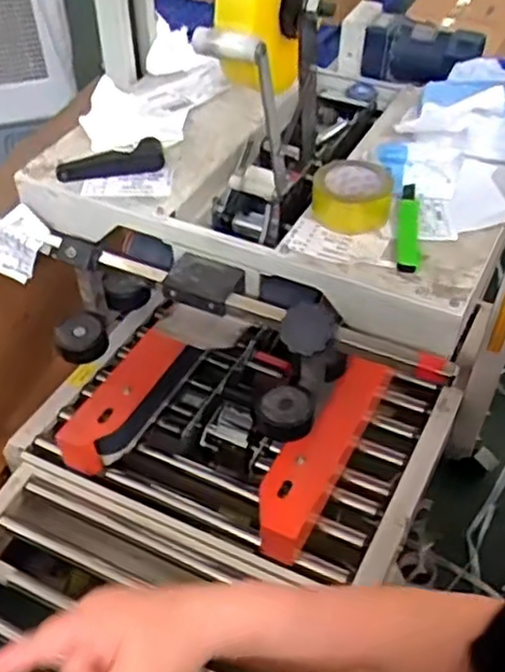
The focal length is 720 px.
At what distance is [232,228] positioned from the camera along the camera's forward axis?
1.14 meters

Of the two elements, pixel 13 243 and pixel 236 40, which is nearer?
pixel 236 40

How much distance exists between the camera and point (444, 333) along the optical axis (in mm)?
879

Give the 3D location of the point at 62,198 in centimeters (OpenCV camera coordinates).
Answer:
(-27.8, -20.0, 106.2)

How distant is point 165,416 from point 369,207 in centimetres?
59.4

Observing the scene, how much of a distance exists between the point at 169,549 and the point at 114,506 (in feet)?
0.41

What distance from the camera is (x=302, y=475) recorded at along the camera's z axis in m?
1.22

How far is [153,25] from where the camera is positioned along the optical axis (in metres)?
1.23

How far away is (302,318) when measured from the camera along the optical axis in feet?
2.92

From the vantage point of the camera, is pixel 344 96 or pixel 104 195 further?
pixel 344 96

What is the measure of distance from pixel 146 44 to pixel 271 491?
0.78 metres

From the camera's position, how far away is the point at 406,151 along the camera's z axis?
102.5cm

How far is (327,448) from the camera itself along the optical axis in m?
1.36

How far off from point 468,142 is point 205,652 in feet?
2.62

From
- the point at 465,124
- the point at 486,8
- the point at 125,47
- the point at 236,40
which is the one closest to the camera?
the point at 236,40

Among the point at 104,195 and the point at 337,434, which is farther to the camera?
the point at 337,434

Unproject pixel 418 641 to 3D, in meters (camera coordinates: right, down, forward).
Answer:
(0.109, 0.201, 0.463)

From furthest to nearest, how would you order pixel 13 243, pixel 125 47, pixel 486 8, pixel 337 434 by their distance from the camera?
pixel 486 8
pixel 337 434
pixel 125 47
pixel 13 243

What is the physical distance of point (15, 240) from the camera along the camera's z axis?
106.8 centimetres

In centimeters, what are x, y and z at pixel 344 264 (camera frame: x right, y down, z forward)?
(11.7, -9.1, 93.0)

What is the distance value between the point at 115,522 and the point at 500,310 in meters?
0.74

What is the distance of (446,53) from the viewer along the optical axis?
46.58 inches

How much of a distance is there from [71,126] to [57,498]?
62.0 centimetres
